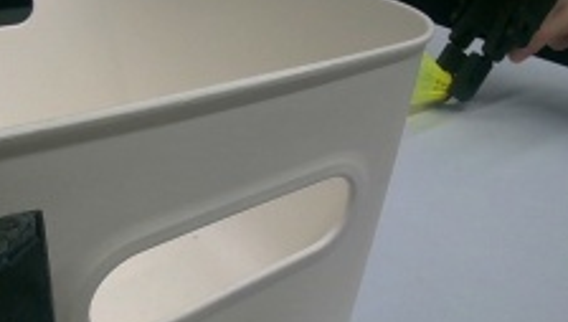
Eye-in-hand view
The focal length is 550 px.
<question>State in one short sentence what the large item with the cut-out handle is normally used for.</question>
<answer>It is normally used for holding or storing things.</answer>
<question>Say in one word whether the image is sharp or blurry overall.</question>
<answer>Blurry</answer>
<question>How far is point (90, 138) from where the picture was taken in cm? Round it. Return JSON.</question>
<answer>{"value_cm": 10}</answer>
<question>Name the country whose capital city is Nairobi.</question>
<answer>Kenya</answer>
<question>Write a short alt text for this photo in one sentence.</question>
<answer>A close view of a pale plastic container with a rounded handle slot, with a bright yellow item and part of a hand behind it.</answer>
